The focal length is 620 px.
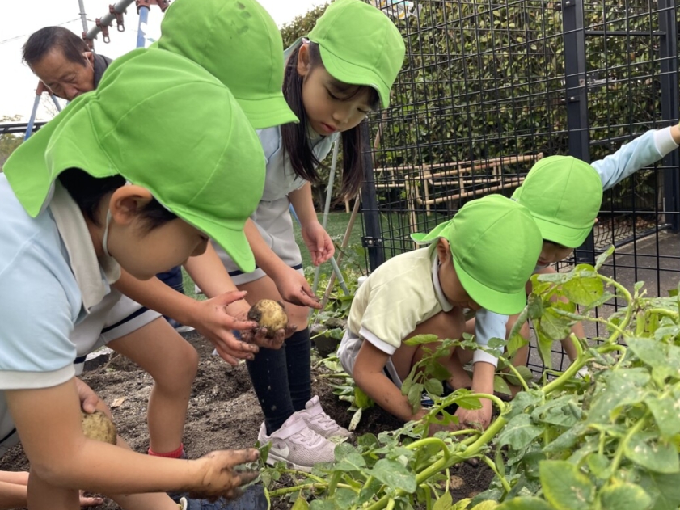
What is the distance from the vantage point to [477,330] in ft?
5.38

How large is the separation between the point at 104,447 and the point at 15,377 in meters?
0.17

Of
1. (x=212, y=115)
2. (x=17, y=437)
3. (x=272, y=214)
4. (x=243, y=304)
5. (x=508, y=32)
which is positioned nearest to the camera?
(x=212, y=115)

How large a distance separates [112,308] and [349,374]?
893 mm

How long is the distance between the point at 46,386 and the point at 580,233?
4.51 feet

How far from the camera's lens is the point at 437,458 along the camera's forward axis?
928 mm

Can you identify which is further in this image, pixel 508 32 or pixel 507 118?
pixel 507 118

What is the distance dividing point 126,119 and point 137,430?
1334mm

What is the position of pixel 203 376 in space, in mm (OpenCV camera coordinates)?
(-508, 451, 2292)

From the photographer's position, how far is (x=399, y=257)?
1702 millimetres

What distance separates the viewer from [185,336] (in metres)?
2.88

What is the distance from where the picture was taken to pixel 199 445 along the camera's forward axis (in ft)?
5.68

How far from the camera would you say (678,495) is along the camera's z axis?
1.54ft

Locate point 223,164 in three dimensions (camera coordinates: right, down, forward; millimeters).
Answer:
(-154, -120, 814)

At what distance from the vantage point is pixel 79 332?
1.15 metres

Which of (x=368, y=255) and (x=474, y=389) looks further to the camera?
(x=368, y=255)

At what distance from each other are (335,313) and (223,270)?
1.36 metres

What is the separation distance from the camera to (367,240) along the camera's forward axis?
117 inches

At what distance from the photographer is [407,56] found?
300 cm

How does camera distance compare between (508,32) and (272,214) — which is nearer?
(272,214)

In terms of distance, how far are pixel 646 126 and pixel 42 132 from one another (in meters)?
3.63

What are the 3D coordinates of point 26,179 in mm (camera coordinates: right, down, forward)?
(-462, -111, 910)

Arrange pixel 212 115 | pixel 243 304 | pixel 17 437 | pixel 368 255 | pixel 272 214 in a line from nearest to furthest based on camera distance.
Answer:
pixel 212 115 < pixel 17 437 < pixel 243 304 < pixel 272 214 < pixel 368 255
